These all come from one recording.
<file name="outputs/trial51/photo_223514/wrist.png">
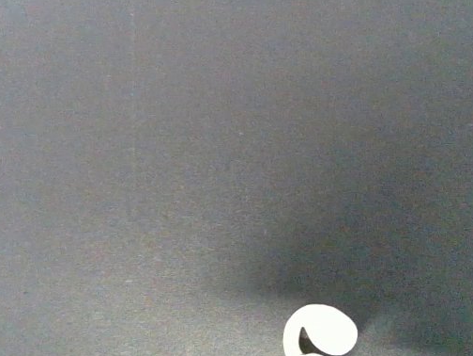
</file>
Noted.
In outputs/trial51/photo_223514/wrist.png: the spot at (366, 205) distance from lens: 14.3 cm
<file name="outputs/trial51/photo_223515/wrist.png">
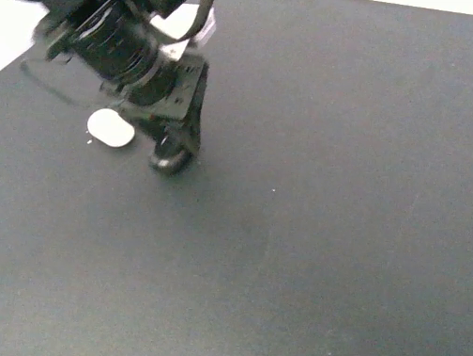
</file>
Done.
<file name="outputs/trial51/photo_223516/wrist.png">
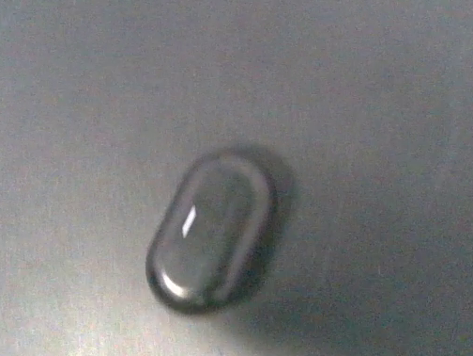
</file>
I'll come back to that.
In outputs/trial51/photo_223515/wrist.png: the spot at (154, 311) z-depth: 34.7 cm
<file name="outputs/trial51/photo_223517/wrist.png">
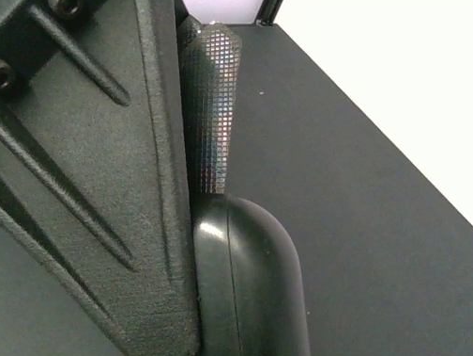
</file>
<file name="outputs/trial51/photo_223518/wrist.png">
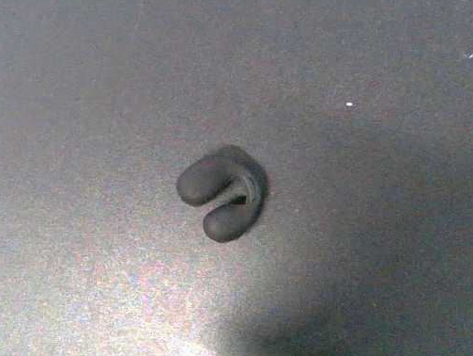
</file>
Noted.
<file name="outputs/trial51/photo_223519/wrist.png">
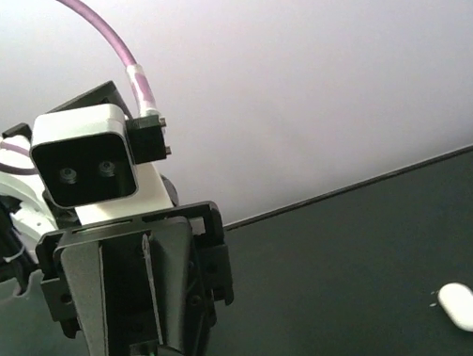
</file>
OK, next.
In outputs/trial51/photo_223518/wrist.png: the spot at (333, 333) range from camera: 12.1 cm
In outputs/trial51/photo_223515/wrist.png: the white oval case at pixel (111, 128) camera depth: 48.2 cm
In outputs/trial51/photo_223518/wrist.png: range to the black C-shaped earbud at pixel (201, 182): 12.2 cm
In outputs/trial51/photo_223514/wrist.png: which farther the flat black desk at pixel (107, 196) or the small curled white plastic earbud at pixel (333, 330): the flat black desk
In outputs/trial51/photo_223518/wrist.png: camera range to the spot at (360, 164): 12.1 cm
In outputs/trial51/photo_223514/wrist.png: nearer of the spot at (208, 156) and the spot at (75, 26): the spot at (208, 156)
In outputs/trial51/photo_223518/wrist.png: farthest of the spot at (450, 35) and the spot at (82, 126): the spot at (82, 126)
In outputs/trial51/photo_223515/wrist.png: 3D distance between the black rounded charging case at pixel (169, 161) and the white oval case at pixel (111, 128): 10.0 cm
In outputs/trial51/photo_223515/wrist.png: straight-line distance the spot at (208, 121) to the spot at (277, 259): 20.2 cm
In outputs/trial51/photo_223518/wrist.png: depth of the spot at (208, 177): 12.3 cm
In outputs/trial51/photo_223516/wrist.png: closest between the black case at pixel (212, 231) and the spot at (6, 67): the black case at pixel (212, 231)
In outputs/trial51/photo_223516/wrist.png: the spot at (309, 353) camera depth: 15.8 cm
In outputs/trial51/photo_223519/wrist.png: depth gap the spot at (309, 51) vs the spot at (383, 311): 13.0 cm
